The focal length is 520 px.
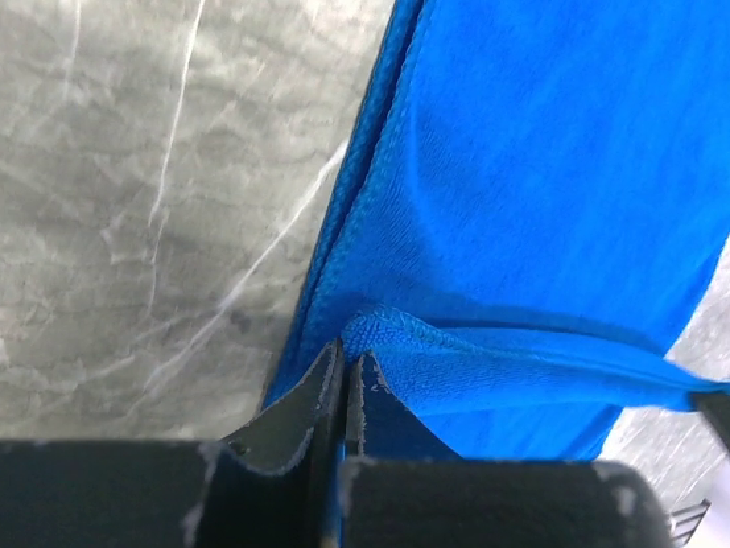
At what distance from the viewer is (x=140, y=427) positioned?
147 millimetres

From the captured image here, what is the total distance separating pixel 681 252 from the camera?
0.988 feet

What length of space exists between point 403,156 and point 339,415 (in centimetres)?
8.9

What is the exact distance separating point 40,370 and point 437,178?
0.127 m

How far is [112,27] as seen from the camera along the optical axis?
4.30 inches

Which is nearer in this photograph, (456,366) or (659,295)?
(456,366)

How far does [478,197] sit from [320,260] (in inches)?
2.59

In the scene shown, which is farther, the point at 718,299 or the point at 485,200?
the point at 718,299

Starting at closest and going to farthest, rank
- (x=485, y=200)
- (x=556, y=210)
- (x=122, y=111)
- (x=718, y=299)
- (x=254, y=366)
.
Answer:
(x=122, y=111) < (x=254, y=366) < (x=485, y=200) < (x=556, y=210) < (x=718, y=299)

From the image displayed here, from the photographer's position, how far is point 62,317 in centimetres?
12.4

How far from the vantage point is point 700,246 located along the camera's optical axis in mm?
311

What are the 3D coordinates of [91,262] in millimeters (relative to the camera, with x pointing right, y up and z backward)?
(-65, 3, -124)

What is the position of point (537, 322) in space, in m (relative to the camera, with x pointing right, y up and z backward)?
(0.082, -0.023, -0.243)

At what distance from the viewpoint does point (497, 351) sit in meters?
0.218

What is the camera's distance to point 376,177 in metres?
0.158

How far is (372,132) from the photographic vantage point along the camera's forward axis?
6.07 inches

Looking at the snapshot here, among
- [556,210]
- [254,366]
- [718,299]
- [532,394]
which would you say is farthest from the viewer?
[718,299]

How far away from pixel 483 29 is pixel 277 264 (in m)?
0.096

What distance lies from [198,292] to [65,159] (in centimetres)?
4.6

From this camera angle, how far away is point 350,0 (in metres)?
0.137

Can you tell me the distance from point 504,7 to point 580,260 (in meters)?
0.125

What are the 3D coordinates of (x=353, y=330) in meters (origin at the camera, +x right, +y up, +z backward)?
(-0.004, -0.018, -0.167)
